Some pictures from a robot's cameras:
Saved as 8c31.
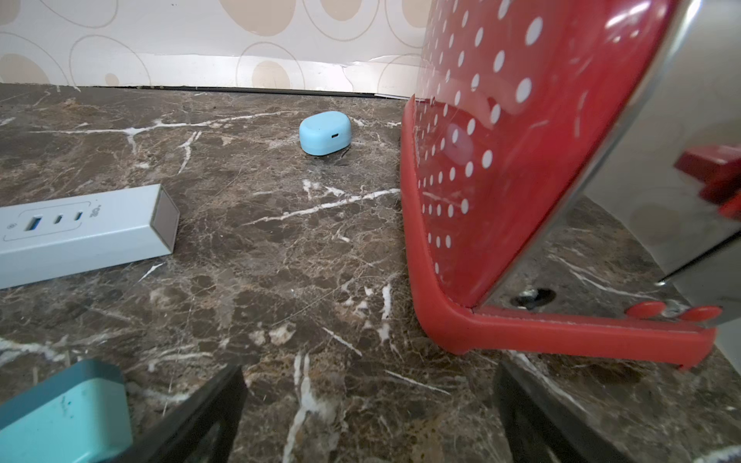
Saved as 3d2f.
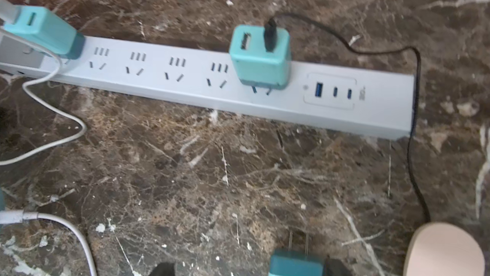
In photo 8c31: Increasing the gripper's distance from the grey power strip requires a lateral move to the right.
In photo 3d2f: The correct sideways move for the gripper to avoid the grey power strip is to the left.
